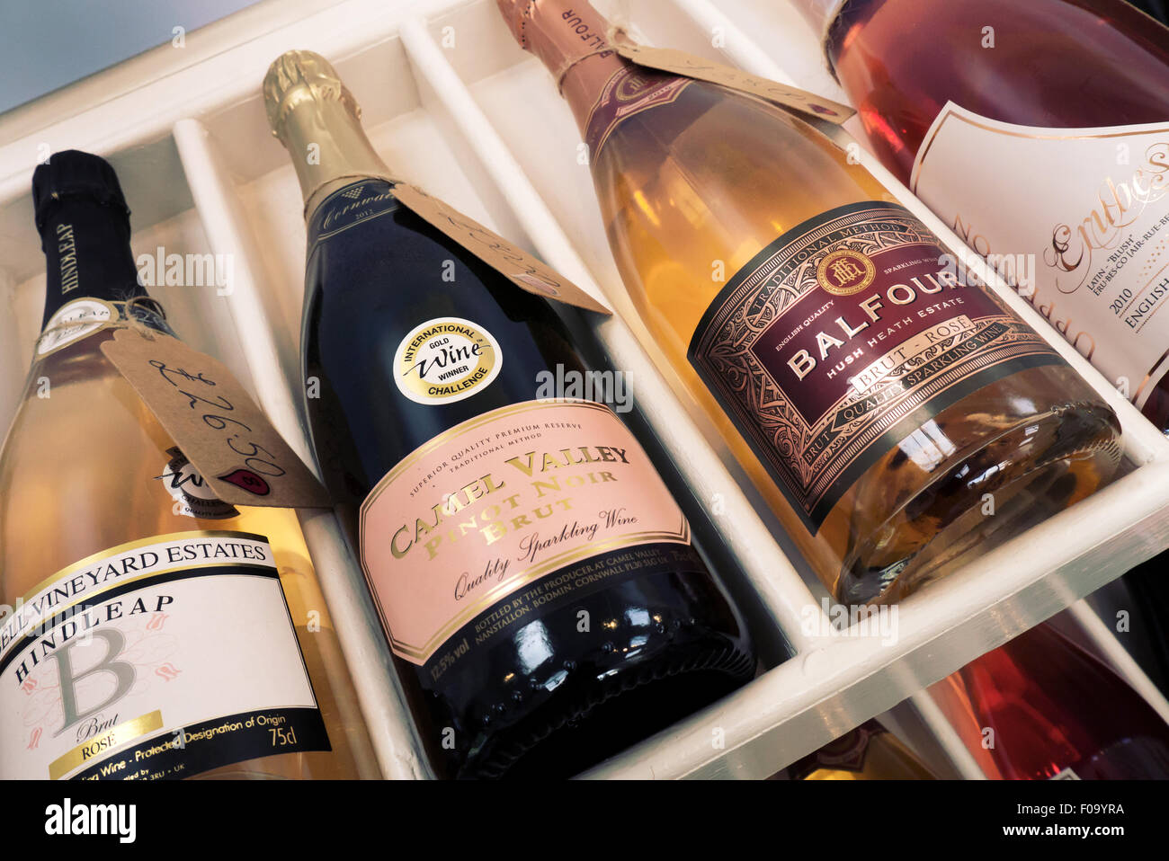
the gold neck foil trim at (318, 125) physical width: 3.4 cm
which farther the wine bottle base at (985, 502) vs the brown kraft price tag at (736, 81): The brown kraft price tag
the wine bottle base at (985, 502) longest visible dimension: 9.2 cm
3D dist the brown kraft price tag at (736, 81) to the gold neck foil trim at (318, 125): 16.7 cm
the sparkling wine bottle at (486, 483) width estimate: 8.0 cm
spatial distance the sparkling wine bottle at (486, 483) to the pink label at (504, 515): 1.1 cm
